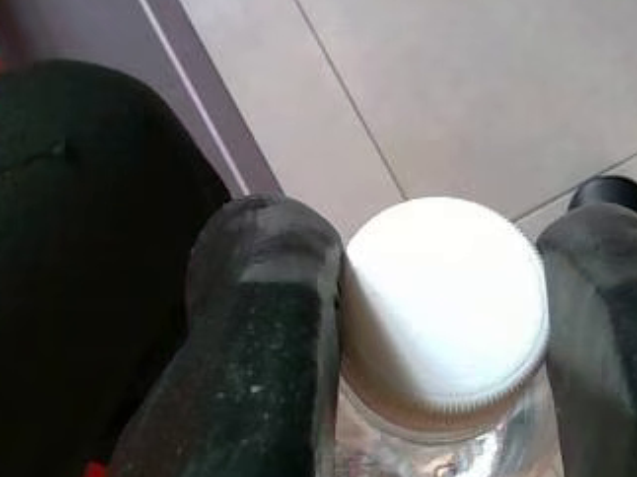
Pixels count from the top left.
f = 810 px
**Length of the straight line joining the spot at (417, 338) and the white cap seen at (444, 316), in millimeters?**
I get 4mm.

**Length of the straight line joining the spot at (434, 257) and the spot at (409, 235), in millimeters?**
I get 4mm.

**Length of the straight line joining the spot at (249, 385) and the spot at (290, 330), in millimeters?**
I get 7mm.

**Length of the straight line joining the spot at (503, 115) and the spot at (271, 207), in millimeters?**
I get 545mm.

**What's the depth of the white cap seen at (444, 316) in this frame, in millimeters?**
It's about 91mm away.

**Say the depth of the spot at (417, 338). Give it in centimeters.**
9.1cm, roughly.

